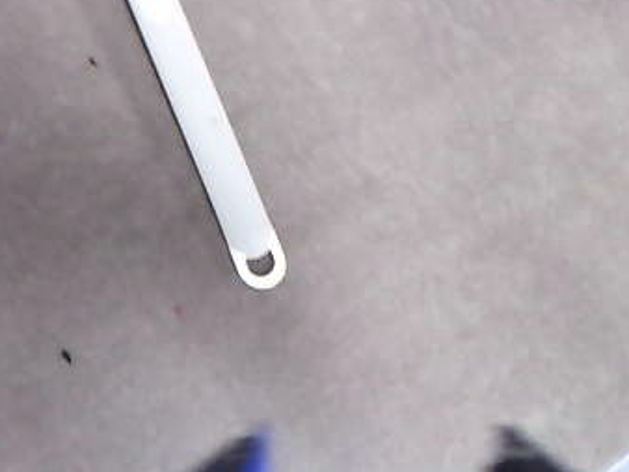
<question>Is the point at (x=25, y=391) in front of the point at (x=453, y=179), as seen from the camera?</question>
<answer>yes</answer>
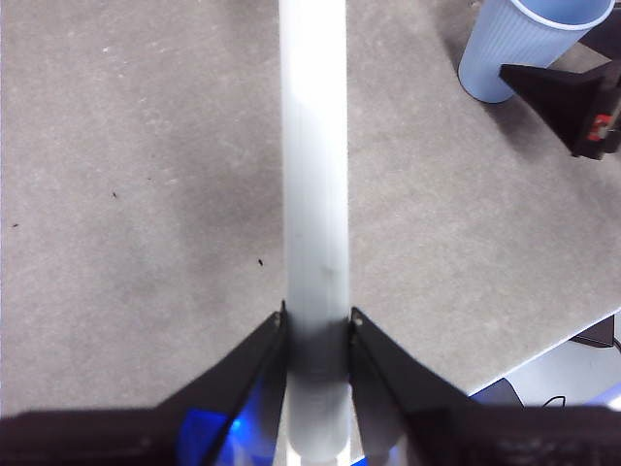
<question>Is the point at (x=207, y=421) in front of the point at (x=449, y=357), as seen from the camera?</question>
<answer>yes</answer>
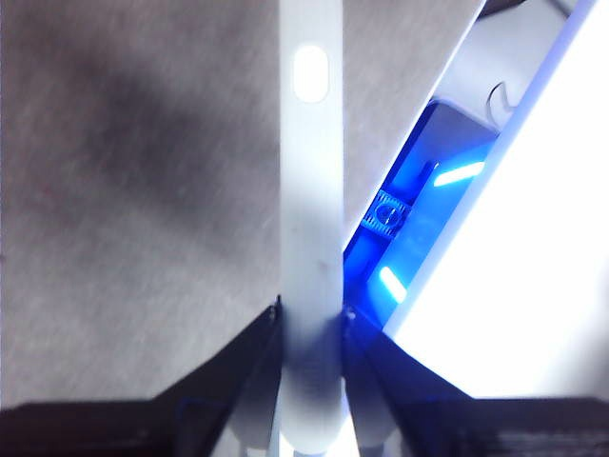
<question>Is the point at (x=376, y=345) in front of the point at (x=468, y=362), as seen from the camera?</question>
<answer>yes</answer>
